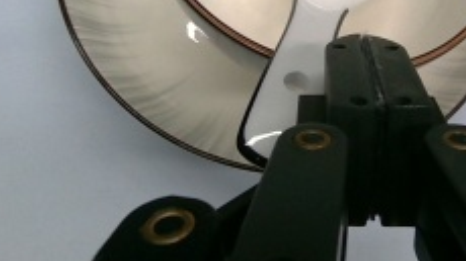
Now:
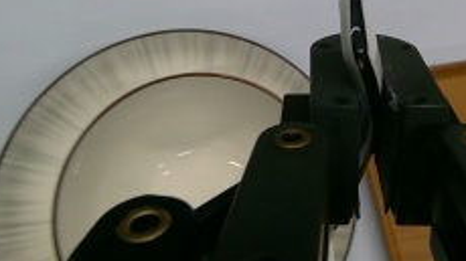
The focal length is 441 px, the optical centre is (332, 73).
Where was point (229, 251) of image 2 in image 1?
on the gripper
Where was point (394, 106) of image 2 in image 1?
on the gripper
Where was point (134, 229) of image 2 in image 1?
on the gripper
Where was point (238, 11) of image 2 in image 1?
out of view
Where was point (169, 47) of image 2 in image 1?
out of view
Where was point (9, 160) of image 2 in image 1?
out of view
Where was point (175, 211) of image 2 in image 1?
on the gripper
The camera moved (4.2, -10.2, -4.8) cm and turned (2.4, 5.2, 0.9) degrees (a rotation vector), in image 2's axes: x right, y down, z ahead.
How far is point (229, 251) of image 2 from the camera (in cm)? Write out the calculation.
Match in image 1: it moves with the camera, so can't triangulate
Depth ≈ 5.3 cm
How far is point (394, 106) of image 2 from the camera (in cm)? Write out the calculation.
Match in image 1: it moves with the camera, so can't triangulate
Depth ≈ 8.7 cm
